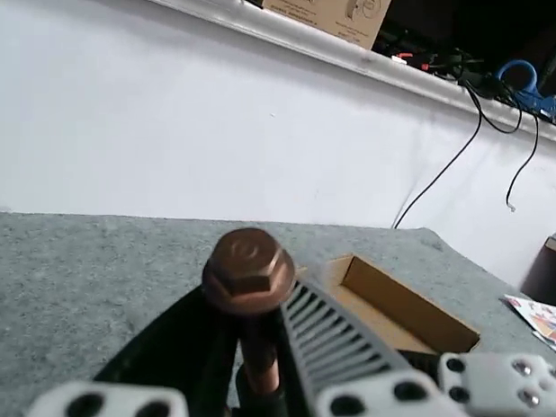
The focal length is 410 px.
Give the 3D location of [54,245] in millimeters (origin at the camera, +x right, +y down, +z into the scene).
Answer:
(-216, 36, 394)

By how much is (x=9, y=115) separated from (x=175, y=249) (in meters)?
0.20

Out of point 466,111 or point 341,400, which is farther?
point 466,111

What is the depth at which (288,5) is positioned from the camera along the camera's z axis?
46.6 centimetres

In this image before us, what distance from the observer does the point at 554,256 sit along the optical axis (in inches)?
43.71

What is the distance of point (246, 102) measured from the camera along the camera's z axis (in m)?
0.50

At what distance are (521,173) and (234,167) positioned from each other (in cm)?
66.6

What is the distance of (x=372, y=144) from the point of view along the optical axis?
2.132 ft

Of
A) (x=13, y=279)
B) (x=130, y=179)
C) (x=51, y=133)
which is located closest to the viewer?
(x=13, y=279)

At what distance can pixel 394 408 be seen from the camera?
6.9 centimetres

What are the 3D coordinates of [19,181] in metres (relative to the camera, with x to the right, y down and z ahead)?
(-0.259, -0.028, 0.409)

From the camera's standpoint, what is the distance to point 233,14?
43.5 cm

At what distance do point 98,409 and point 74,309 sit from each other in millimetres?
291

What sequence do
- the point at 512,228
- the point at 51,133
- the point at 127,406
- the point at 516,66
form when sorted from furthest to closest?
the point at 512,228, the point at 516,66, the point at 51,133, the point at 127,406

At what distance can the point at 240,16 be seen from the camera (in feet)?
1.44

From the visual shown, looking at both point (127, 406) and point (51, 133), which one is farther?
point (51, 133)

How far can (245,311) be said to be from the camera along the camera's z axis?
104mm

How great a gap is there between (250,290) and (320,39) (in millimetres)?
469

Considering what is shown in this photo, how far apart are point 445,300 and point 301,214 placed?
0.24 metres

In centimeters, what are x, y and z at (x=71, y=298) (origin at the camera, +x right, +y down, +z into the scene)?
(-17.1, 7.5, 33.9)

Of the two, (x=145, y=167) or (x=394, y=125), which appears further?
(x=394, y=125)

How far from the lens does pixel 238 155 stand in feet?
1.74

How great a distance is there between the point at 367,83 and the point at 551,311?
1.599 ft
